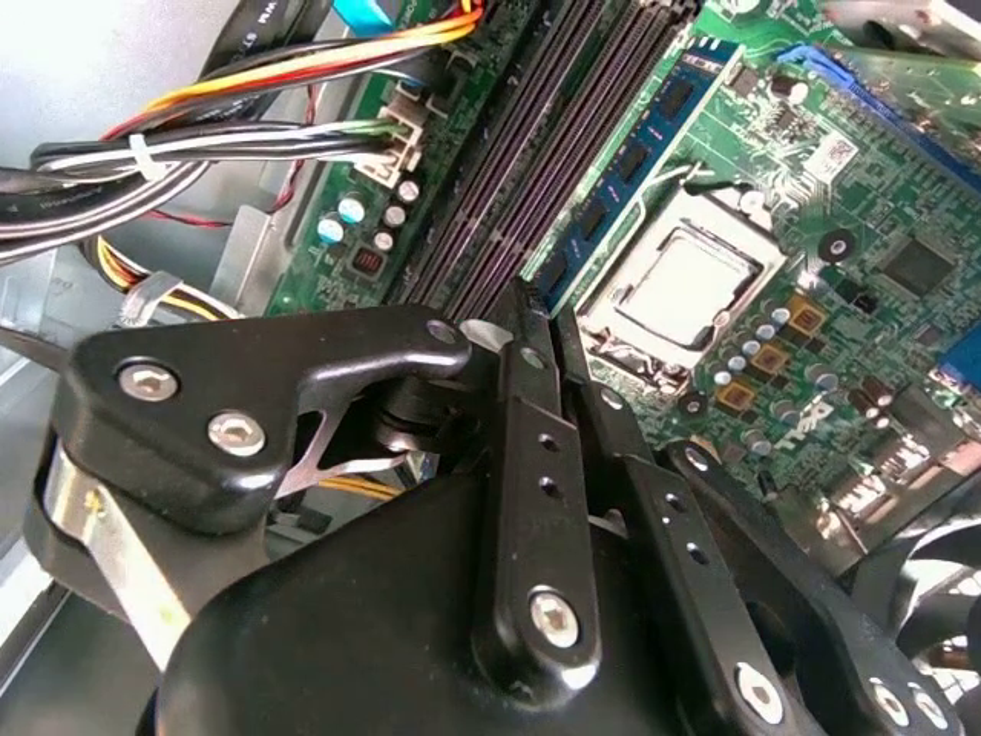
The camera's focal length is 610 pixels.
**Question:** In a top-bottom mirrored copy of this photo, which side shows the processor socket, right or left?
**Answer:** right

**Question:** If the processor socket must leave the photo by the nearest side, which way does it travel, left or right?
**Answer:** right

